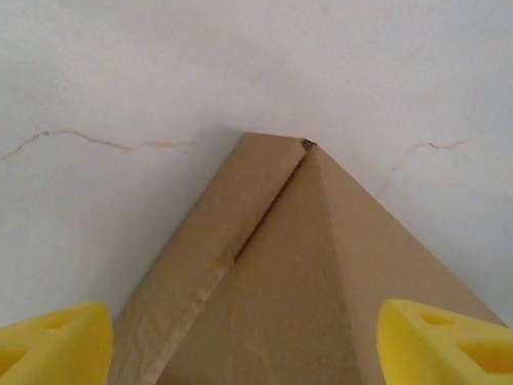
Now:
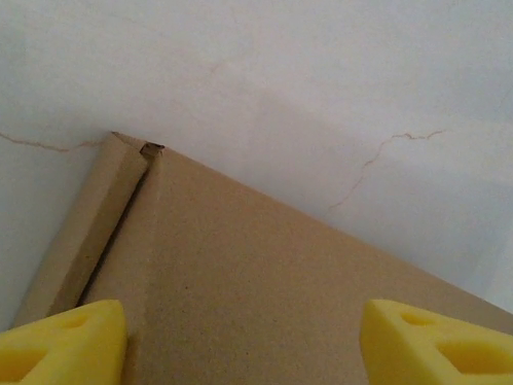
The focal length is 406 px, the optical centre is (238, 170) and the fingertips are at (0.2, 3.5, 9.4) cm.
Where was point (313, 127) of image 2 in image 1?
[342, 133]
